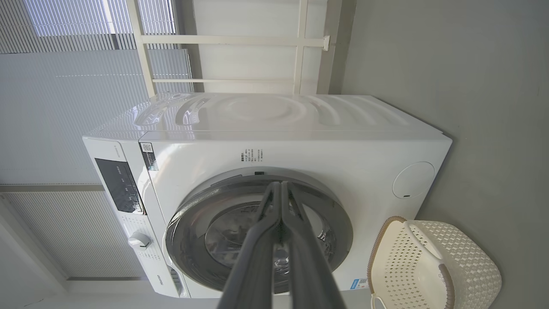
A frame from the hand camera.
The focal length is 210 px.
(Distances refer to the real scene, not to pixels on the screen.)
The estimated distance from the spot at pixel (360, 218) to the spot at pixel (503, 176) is 28.7 cm.
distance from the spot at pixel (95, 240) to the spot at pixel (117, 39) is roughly 147.4 cm
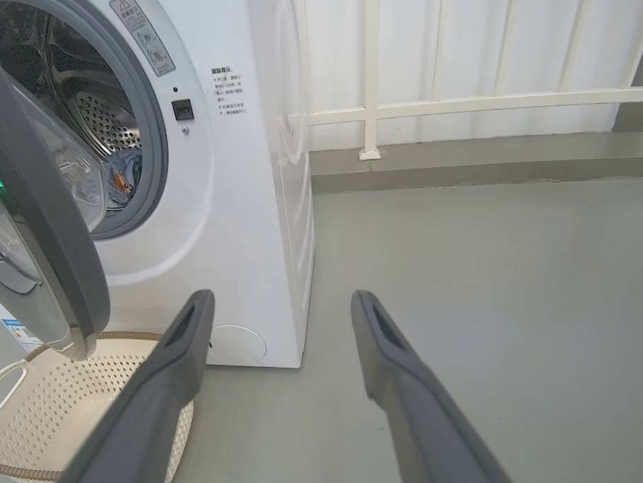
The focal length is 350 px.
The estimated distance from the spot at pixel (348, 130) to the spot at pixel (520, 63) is 52.3 cm.
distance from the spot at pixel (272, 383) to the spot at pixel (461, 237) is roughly 58.7 cm
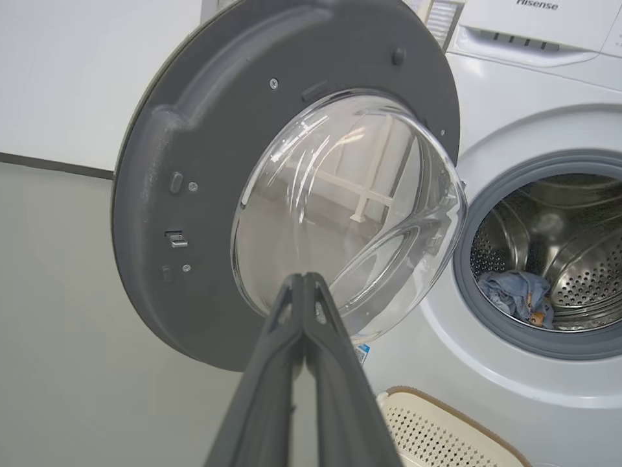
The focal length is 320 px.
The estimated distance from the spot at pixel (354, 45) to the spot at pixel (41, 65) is 146.5 cm.
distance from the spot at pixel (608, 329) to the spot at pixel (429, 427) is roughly 34.6 cm
